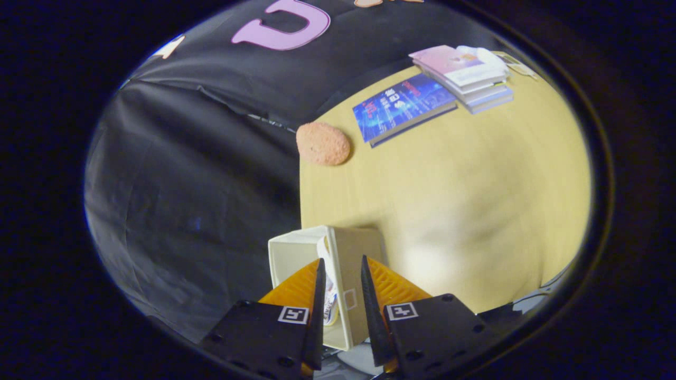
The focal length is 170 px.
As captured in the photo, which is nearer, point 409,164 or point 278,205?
point 409,164

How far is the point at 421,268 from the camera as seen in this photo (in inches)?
14.79

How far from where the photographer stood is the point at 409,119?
16.84 inches

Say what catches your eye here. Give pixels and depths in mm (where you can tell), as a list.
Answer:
- white storage box [296,253]
- blue book [401,108]: 448 mm
- pale wooden table [475,200]: 317 mm

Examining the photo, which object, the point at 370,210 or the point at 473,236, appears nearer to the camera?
the point at 473,236

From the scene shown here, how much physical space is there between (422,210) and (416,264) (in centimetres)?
16.4

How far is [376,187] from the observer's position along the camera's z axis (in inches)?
20.42

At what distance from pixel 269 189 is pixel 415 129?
25.33 inches

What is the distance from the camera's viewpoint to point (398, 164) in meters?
0.476

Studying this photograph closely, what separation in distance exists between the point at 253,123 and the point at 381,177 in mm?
688

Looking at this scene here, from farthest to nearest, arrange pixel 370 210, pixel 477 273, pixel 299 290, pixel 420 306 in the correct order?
pixel 370 210 > pixel 477 273 > pixel 299 290 > pixel 420 306

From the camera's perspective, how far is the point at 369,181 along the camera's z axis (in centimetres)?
53.9

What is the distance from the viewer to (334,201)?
63.2cm

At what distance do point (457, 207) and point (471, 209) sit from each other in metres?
0.038

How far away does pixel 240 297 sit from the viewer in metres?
0.486

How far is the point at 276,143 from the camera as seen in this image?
2.627 feet

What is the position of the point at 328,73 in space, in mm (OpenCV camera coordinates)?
(-64, -682, 628)

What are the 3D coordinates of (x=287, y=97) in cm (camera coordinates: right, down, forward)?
(-27.9, -57.6, 71.1)
